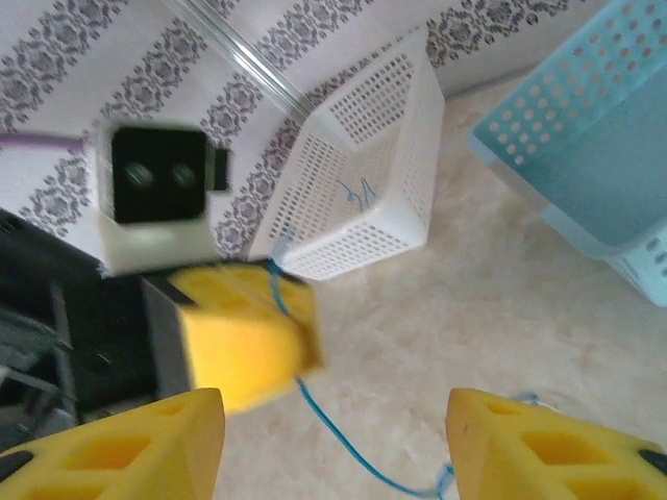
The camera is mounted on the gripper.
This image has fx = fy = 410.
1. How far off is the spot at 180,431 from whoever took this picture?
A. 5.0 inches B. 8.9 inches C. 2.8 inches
C.
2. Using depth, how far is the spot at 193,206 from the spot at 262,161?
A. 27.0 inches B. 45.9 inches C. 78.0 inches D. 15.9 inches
A.
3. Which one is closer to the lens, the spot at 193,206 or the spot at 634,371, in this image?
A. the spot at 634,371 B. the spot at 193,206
B.
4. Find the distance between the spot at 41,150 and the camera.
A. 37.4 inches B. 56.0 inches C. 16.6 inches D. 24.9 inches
D.
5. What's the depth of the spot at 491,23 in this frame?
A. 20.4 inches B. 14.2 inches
A.
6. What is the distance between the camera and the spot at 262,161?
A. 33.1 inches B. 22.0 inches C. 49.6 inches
A.
